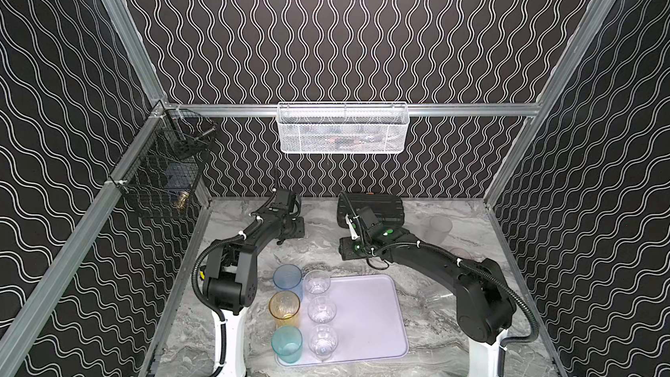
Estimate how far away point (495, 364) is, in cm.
58.7
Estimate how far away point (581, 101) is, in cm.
80.6
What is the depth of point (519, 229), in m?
1.074
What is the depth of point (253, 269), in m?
0.595
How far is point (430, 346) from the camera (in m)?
0.865
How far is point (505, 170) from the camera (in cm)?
111.3
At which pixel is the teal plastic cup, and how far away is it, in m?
(287, 342), 0.853 m
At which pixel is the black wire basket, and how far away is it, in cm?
(160, 172), 95.2 cm
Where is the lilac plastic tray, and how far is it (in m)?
(369, 324), 0.896 m
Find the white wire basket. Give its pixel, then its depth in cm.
(308, 127), 129.8 cm
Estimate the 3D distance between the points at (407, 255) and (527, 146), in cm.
74.2
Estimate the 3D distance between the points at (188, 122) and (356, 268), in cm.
75.4
